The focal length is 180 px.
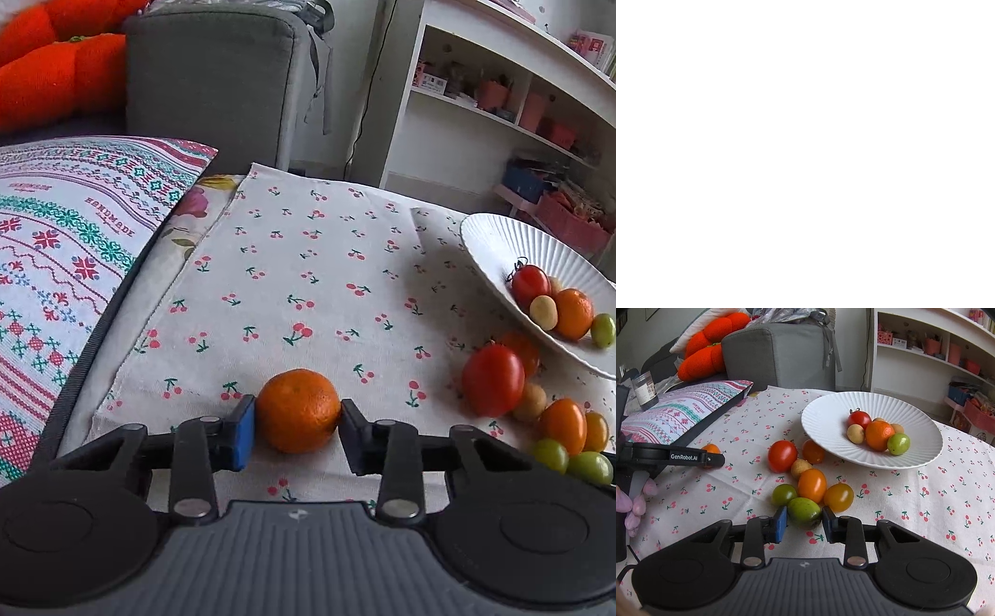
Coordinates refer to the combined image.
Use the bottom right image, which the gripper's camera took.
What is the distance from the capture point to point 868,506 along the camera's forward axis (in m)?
0.180

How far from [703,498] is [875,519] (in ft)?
0.691

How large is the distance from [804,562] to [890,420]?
0.288 meters

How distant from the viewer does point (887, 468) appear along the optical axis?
6.27 inches

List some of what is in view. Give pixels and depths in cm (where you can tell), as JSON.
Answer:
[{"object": "grey sofa", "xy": [779, 355], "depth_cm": 39.5}, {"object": "dark jar", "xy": [645, 390]}, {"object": "green tomato", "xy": [784, 495], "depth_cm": 17.7}, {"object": "white ribbed plate", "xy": [829, 426], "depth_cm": 25.5}, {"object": "yellow tomato", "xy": [838, 497], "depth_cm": 16.9}, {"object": "mandarin", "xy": [879, 435], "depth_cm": 21.4}]

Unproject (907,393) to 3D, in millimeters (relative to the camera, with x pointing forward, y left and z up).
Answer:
(1066, -779, 573)

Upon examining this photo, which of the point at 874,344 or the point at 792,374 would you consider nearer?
the point at 792,374

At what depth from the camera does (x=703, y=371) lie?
48.6cm

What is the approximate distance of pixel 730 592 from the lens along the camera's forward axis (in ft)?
0.130

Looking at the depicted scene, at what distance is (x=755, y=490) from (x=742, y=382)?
364mm

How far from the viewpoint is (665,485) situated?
222 mm

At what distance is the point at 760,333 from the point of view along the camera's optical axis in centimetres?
33.9

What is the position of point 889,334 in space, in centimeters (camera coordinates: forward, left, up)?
(71.0, -50.0, 78.8)

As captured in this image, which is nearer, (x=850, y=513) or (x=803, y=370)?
(x=850, y=513)

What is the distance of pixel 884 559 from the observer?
0.178ft

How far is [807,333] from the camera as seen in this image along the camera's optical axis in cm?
49.7

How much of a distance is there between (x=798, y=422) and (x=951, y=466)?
0.935ft

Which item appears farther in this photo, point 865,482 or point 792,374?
point 792,374
